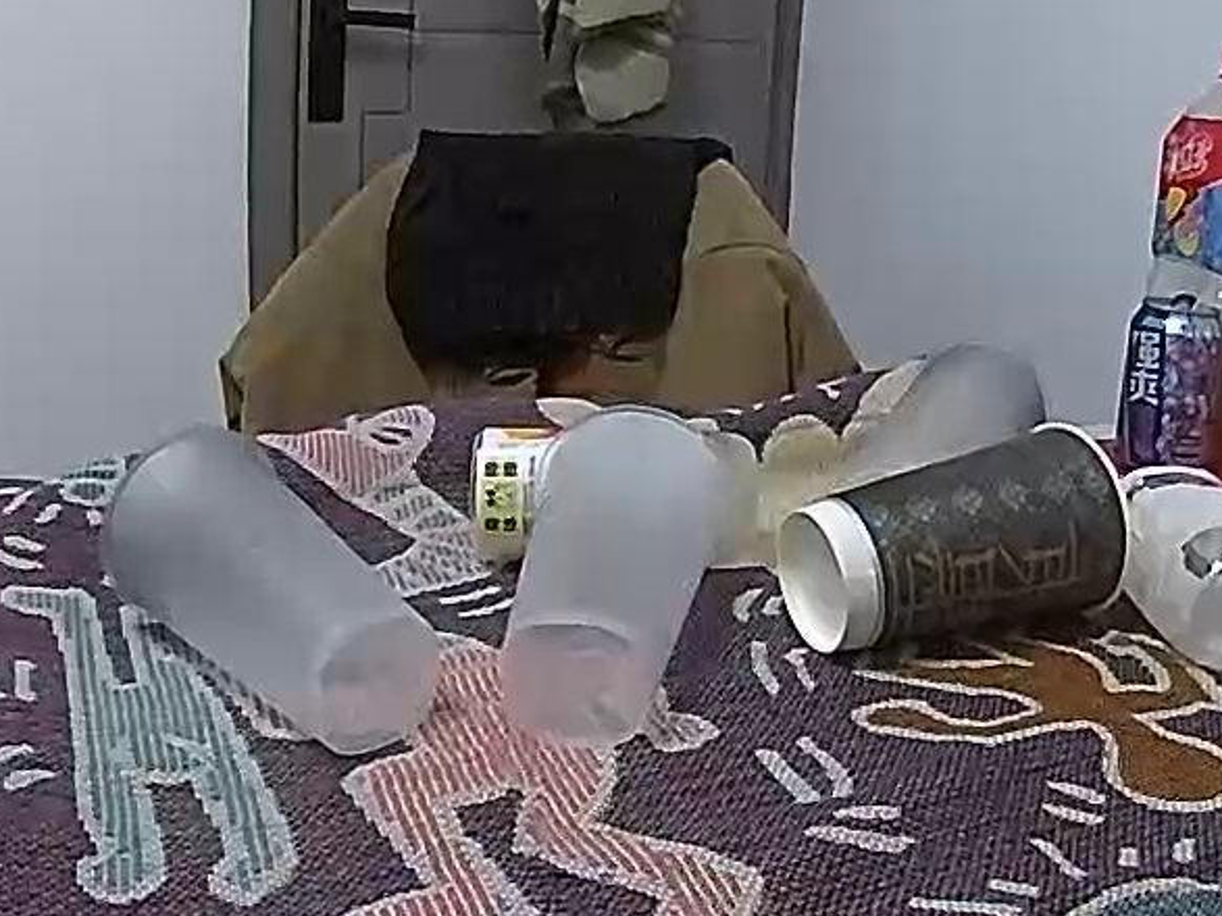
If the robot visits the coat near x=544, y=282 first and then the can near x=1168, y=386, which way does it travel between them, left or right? right
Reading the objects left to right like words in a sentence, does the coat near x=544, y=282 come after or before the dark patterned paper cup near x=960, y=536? before
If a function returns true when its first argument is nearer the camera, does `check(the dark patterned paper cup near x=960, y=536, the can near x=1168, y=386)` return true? yes
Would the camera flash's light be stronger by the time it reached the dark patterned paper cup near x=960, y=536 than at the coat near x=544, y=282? yes
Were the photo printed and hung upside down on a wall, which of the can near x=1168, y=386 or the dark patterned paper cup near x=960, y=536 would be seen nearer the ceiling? the dark patterned paper cup
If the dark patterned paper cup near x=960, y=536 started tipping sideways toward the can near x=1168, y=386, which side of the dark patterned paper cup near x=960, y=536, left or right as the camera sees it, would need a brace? right
